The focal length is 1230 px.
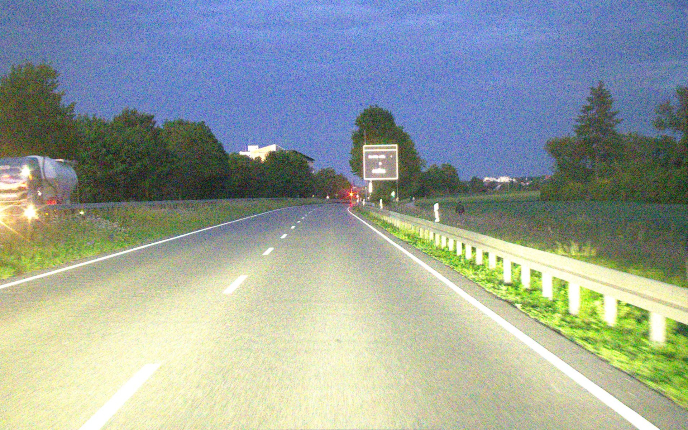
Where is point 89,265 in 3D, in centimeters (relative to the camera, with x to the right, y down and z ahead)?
(-521, 113, 2542)

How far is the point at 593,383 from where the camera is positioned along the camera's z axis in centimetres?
995

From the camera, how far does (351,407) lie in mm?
8861

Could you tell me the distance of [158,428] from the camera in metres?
8.01

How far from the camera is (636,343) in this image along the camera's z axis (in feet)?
42.1

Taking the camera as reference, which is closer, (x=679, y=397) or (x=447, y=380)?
(x=679, y=397)

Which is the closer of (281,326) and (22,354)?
(22,354)

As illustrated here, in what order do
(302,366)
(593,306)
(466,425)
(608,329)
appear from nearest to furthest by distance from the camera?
(466,425), (302,366), (608,329), (593,306)

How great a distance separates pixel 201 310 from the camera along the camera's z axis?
16.1 metres

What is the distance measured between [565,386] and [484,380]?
27.9 inches

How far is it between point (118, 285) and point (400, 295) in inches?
185

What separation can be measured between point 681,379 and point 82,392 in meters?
4.91

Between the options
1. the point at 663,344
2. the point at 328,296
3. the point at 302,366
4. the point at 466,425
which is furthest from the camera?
the point at 328,296

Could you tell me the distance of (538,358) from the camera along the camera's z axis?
11501mm

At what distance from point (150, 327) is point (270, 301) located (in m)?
3.76

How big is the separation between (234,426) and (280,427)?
0.31 m

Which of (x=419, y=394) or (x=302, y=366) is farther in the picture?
(x=302, y=366)

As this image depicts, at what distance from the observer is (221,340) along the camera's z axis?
12.9 m

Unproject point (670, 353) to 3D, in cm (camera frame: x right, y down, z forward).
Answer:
(312, 135, 1163)

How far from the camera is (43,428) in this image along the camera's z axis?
314 inches

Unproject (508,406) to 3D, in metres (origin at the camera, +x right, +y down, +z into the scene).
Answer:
(1.22, 1.42, 8.98)

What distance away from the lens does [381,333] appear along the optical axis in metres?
13.5

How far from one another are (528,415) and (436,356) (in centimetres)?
290
